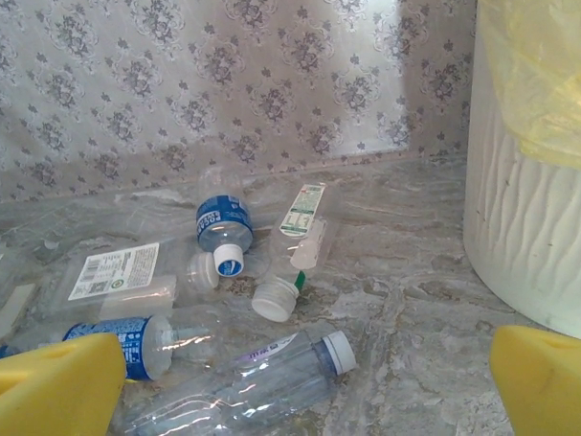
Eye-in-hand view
### How far away is the bottle seen at column 223, row 216 from the hand's fingertips?
~33.6 centimetres.

### The cream-yellow bin seen at column 536, row 215 is on the left or the right of the end effector?
Right.

### How far to go forward till I'm level with the cream-yellow bin seen at column 536, row 215?
~16.5 centimetres.

